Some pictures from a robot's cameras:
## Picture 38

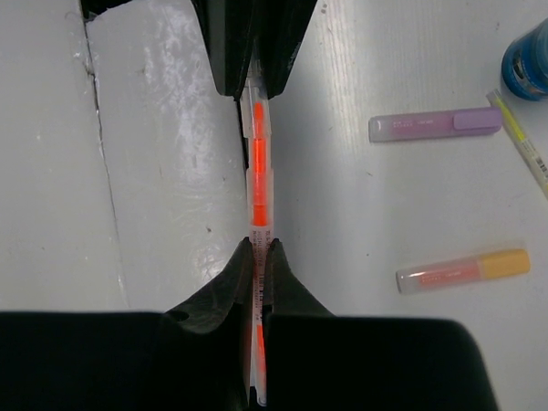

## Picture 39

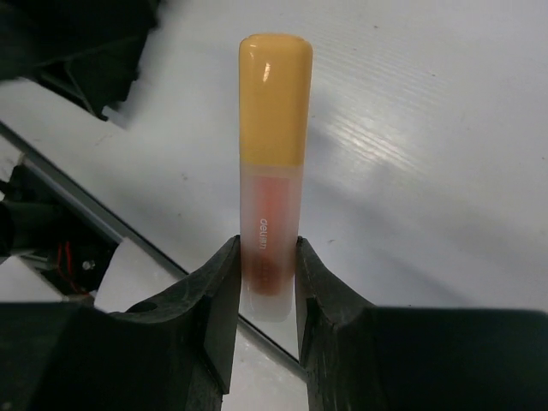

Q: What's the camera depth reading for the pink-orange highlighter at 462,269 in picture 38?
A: The estimated depth of the pink-orange highlighter at 462,269 in picture 38 from the camera is 34 cm.
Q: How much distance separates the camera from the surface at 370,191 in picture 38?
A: The z-distance from the camera to the surface at 370,191 in picture 38 is 35 cm.
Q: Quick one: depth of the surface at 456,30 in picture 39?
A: The camera is separated from the surface at 456,30 in picture 39 by 25 cm.
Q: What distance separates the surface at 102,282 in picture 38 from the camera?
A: The depth of the surface at 102,282 in picture 38 is 39 cm.
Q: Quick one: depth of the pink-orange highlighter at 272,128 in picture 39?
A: The pink-orange highlighter at 272,128 in picture 39 lies at roughly 11 cm from the camera.
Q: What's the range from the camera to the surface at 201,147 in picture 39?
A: The picture puts the surface at 201,147 in picture 39 at a depth of 34 cm.
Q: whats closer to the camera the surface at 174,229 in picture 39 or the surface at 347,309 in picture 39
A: Checking the surface at 174,229 in picture 39 against the surface at 347,309 in picture 39, the one with less depth is the surface at 347,309 in picture 39.
